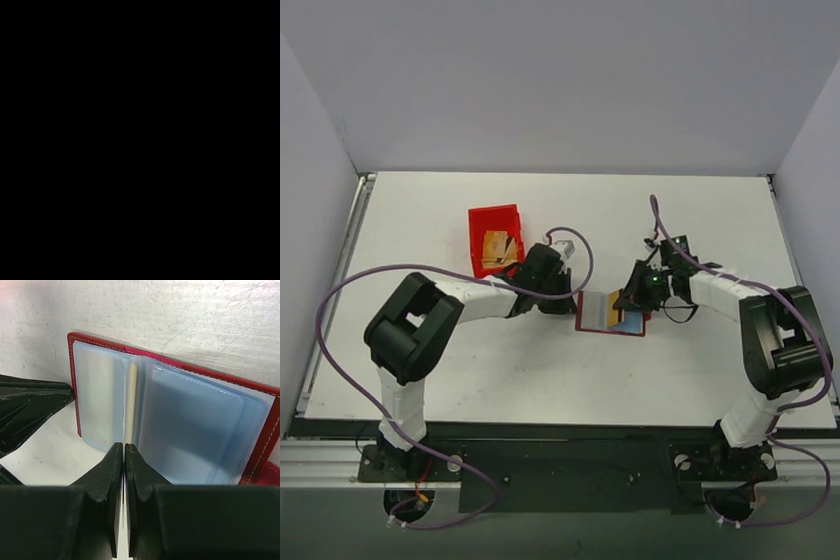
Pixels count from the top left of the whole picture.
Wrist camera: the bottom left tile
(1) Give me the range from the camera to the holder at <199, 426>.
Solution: 15.0 cm
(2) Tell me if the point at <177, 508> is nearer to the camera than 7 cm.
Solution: Yes
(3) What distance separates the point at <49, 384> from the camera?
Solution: 19.6 cm
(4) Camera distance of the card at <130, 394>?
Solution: 16.8 cm
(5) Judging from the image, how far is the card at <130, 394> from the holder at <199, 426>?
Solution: 5.4 cm
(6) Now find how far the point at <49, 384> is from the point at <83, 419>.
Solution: 4.6 cm
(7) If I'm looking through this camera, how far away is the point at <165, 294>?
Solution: 12.5 cm
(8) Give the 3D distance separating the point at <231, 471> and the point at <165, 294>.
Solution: 11.3 cm
